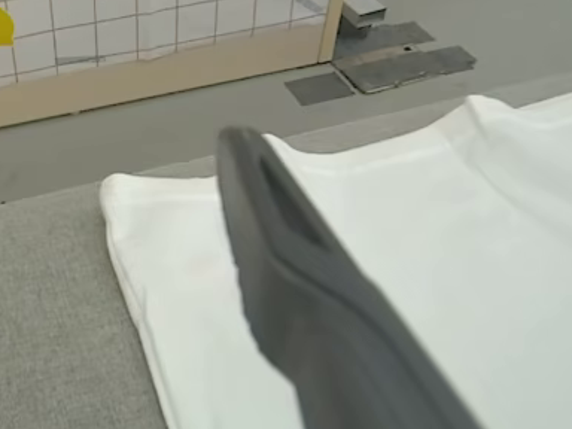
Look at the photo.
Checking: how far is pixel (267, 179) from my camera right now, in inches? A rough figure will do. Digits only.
4
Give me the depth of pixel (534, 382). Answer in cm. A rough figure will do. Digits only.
28
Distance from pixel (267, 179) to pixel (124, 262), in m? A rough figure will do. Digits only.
0.20
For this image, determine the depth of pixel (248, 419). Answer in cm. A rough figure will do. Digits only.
26
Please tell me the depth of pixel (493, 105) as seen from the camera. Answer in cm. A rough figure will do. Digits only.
38
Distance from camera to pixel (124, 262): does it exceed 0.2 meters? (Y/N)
Y.
